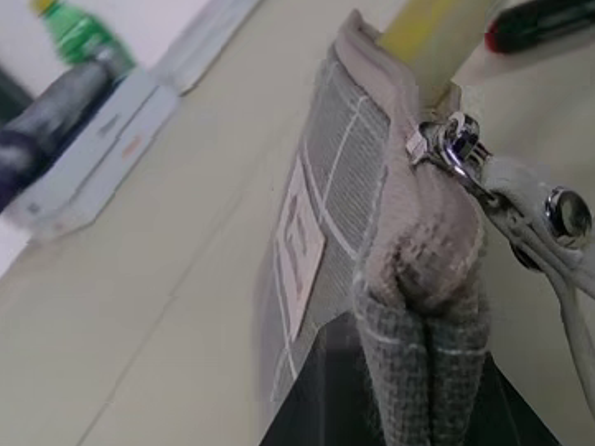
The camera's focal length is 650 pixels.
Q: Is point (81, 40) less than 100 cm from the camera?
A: yes
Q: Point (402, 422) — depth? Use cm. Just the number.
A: 6.0
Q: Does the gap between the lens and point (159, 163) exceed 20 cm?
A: yes
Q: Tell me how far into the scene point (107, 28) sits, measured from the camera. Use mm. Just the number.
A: 700
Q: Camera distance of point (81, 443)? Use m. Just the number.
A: 0.307
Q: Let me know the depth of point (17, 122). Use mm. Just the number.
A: 591
